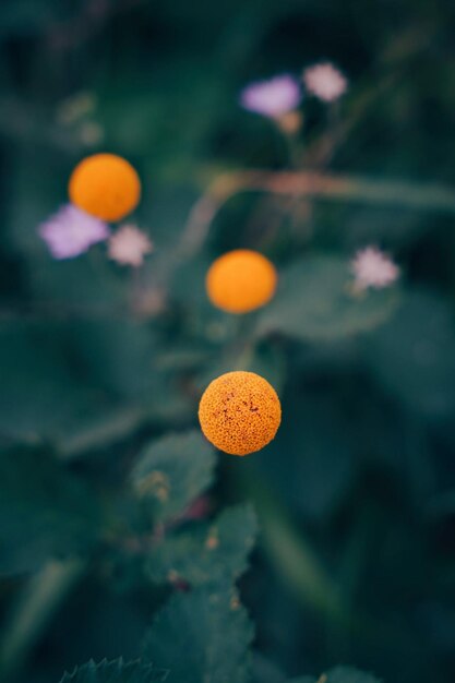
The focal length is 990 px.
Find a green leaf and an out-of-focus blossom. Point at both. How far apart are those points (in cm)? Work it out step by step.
Green leaf: pixel (323, 302), depth ~ 22.7 cm
Out-of-focus blossom: pixel (72, 231), depth ~ 23.5 cm
Offset in the image plane ~ 6.1 cm
Depth offset = 23.5 - 22.7 = 0.8 cm
Straight-line distance = sqrt(offset in the image plane**2 + depth offset**2) = sqrt(6.1**2 + 0.8**2) = 6.2 cm
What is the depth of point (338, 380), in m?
0.273
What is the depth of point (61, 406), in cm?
24.8
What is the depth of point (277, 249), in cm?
27.6
